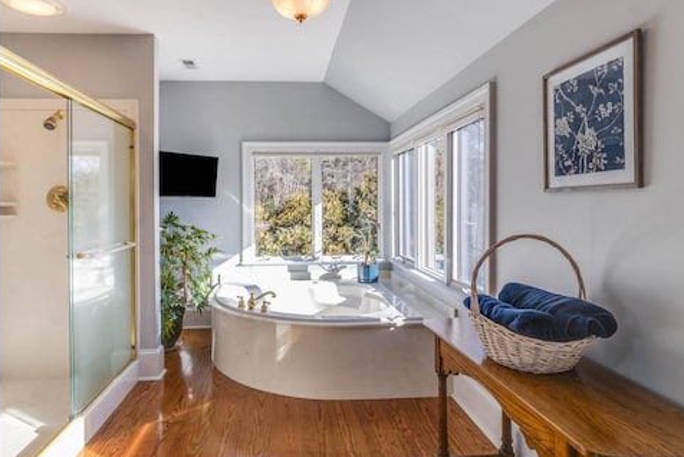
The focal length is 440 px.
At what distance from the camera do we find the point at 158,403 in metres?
2.70

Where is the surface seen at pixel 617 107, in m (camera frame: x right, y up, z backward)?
(0.89, 0.40, -1.51)

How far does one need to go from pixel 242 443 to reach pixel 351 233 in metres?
2.59

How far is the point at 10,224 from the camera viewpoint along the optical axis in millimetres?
2583

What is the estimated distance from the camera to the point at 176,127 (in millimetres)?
4203

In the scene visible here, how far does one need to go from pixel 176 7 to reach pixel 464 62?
1.79m

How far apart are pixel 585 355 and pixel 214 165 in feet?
11.2

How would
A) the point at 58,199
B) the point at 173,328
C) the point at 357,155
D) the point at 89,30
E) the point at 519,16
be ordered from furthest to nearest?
1. the point at 357,155
2. the point at 173,328
3. the point at 89,30
4. the point at 58,199
5. the point at 519,16

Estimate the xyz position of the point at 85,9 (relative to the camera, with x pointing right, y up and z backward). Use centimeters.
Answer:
(-161, 137, -260)

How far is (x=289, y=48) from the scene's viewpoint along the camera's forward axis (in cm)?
343

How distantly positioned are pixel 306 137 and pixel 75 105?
2399 mm

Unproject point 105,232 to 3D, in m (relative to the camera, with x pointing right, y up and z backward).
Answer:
(-1.47, -0.02, -2.61)

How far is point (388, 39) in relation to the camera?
2.87m

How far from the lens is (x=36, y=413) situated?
214 centimetres

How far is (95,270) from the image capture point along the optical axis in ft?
8.15

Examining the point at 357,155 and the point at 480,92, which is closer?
the point at 480,92

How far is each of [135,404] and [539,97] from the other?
9.25 feet

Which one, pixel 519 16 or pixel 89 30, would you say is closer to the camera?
pixel 519 16

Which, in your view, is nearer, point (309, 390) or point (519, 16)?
point (519, 16)

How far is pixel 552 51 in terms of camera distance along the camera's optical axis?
1865 mm

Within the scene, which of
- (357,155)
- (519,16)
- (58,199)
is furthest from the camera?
(357,155)

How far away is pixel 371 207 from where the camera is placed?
4567mm

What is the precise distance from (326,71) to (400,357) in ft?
8.59
